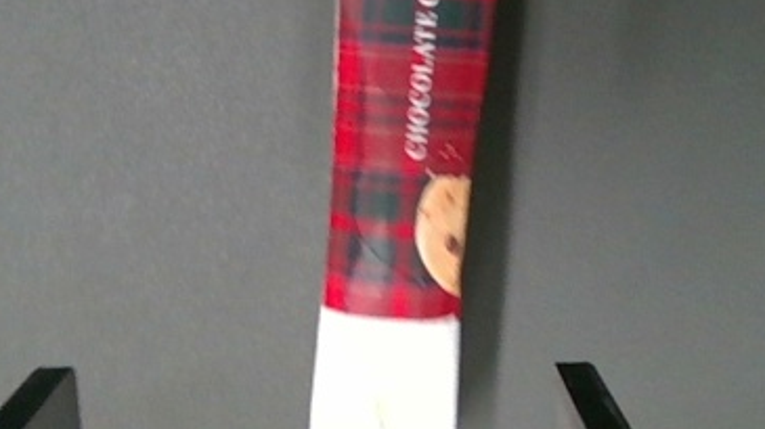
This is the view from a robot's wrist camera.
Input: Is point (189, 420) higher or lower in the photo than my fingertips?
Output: In the photo, point (189, 420) appears lower than the fingertips.
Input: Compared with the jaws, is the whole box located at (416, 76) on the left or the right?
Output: Right for the whole box located at (416, 76).
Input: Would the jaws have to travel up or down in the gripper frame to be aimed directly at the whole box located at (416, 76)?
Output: Move the gripper up.
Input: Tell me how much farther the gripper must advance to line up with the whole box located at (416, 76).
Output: Looks like 44mm.
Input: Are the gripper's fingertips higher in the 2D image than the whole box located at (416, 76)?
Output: No.
